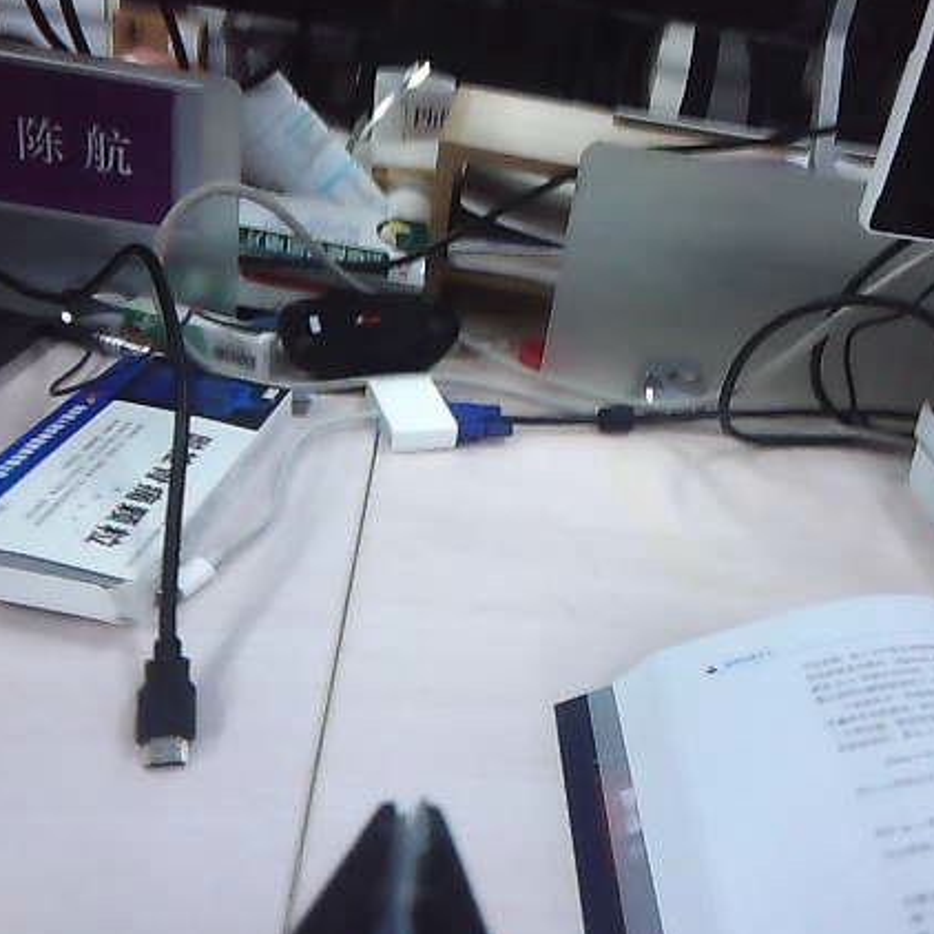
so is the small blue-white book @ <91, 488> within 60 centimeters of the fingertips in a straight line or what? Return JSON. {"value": true}
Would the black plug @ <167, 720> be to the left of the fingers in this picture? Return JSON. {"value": true}
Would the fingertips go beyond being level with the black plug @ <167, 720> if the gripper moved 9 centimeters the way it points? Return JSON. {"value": false}
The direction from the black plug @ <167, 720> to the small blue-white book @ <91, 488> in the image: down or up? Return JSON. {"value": "up"}
